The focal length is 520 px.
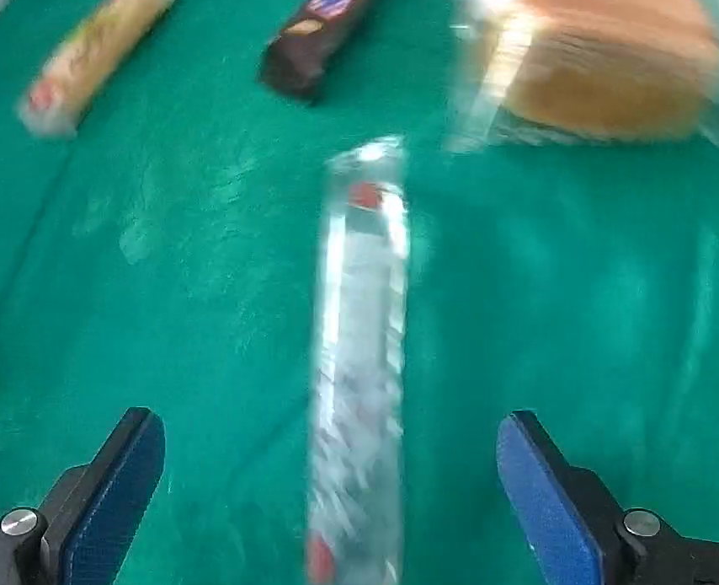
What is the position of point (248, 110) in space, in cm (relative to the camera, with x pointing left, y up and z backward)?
(4.1, 6.8, -18.1)

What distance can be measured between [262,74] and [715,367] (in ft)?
0.618

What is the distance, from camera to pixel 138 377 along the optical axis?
149 millimetres

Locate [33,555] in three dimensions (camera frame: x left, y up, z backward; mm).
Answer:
(50, -42, -61)

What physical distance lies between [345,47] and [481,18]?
2.50 inches

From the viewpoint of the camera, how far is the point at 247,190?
0.168 m

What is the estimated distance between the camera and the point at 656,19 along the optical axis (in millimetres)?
120

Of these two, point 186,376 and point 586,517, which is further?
point 186,376

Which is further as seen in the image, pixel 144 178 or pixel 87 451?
pixel 144 178

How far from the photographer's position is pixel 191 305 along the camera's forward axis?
0.156 meters

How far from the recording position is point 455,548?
12.4 centimetres

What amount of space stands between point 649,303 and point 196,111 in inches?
6.87

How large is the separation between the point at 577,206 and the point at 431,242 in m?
0.050

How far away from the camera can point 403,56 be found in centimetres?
18.3

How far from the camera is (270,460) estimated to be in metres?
0.137

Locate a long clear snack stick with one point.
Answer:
[362,394]

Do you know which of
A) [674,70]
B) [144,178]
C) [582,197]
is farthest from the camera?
[144,178]

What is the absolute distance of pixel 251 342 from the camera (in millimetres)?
149
